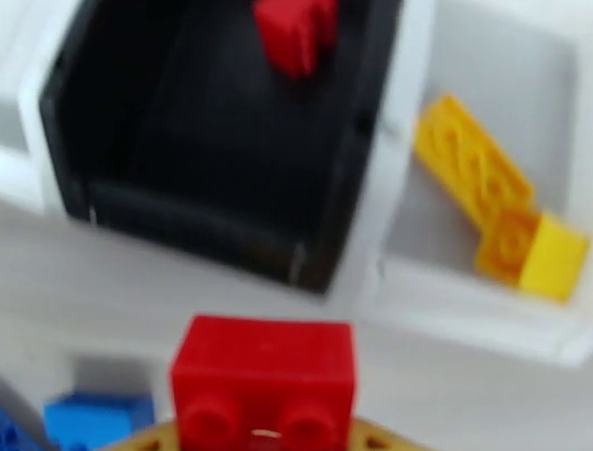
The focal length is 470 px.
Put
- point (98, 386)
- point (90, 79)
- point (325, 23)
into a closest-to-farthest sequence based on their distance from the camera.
point (90, 79) → point (325, 23) → point (98, 386)

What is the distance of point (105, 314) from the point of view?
0.703 feet

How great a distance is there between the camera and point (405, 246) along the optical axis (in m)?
0.205

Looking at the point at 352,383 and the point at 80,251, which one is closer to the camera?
the point at 352,383

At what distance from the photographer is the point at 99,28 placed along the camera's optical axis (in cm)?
15.4

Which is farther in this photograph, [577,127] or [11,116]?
[11,116]

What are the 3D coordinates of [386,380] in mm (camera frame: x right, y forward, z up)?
(42, 202, -71)

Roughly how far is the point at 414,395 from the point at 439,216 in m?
0.084

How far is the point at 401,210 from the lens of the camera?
207 millimetres

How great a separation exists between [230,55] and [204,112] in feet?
0.109

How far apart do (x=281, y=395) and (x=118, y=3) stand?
0.534ft

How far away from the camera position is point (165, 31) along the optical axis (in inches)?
8.14

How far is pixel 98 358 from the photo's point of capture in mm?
212

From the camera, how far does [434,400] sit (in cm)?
19.9

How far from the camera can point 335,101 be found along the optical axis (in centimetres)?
21.3

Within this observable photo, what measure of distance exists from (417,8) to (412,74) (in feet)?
0.086

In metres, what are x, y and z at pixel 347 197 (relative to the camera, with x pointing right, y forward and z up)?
(0.016, 0.142, 0.009)

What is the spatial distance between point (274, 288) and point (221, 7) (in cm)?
14.8

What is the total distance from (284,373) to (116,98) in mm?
158

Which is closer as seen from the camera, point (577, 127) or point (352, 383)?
point (352, 383)

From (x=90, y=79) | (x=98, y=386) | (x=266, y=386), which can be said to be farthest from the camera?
(x=98, y=386)

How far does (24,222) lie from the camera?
0.223 metres

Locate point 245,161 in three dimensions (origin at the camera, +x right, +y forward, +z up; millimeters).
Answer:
(-24, 213, 30)
